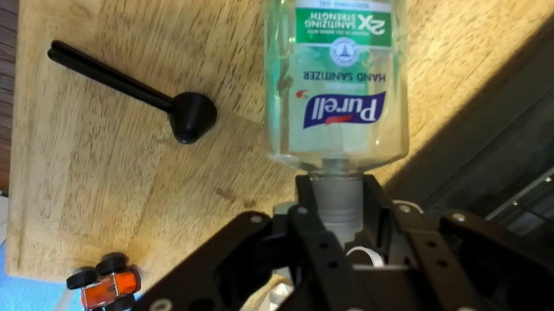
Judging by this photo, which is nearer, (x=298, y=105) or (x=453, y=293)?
(x=453, y=293)

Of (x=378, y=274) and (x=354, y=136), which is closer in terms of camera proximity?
(x=378, y=274)

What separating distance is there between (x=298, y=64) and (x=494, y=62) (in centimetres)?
19.5

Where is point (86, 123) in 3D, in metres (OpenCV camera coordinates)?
(-0.151, -0.027, 0.249)

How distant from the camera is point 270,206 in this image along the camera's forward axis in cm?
32.7

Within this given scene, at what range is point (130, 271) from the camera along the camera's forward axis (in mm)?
353

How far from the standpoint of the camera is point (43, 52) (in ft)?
0.70

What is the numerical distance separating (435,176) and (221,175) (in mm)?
184

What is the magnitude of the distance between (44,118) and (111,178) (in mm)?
70

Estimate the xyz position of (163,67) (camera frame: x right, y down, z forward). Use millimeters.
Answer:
(-83, -65, 228)

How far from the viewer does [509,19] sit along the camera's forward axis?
0.23 metres

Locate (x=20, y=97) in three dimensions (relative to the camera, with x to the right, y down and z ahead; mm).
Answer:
(-189, -44, 232)

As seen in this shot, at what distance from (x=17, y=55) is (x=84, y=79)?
4.1 centimetres

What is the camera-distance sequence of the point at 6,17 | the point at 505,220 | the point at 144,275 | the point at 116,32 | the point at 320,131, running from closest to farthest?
the point at 320,131
the point at 116,32
the point at 505,220
the point at 144,275
the point at 6,17

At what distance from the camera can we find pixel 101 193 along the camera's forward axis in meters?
0.29

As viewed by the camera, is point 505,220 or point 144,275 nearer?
point 505,220

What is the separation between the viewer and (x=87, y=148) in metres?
0.26

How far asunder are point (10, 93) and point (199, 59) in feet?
4.29

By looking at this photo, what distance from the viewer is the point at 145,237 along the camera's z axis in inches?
13.23

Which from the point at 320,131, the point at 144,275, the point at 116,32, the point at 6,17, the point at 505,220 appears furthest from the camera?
the point at 6,17

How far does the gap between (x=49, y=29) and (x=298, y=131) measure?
183 mm

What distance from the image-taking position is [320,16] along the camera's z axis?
0.14 metres

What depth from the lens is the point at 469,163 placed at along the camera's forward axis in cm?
23.7
